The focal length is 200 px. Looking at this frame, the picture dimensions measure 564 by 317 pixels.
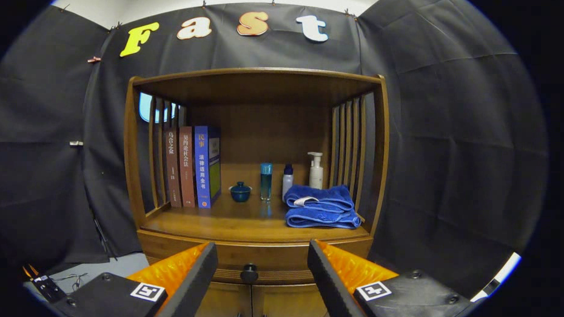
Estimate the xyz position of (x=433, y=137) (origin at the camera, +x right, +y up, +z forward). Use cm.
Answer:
(67.9, 11.4, 69.1)

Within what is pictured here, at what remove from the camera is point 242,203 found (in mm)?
593

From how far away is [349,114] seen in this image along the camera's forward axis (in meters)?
0.544

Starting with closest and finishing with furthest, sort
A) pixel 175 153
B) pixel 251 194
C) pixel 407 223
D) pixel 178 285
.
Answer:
pixel 178 285 < pixel 175 153 < pixel 251 194 < pixel 407 223

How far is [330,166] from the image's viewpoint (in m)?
0.700

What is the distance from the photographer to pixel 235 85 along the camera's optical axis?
0.427 metres

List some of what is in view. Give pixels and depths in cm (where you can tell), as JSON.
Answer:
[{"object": "small white bottle", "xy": [287, 180]}, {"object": "small dark lidded cup", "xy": [240, 191], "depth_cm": 58.8}, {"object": "white pump bottle", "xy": [316, 170], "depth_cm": 62.0}]

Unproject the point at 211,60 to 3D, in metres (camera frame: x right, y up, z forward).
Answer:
(-0.388, 0.657, 0.964)

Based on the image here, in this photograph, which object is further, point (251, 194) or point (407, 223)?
point (407, 223)

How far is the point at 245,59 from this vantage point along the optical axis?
0.989 metres

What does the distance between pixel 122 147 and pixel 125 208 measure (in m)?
0.471

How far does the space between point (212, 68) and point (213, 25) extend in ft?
1.325

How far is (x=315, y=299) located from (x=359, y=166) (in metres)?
0.393

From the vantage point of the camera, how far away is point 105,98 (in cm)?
84.5

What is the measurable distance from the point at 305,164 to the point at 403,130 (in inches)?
22.71

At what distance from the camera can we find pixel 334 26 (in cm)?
104.3

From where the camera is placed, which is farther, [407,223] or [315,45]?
[315,45]

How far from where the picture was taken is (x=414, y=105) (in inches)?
30.80
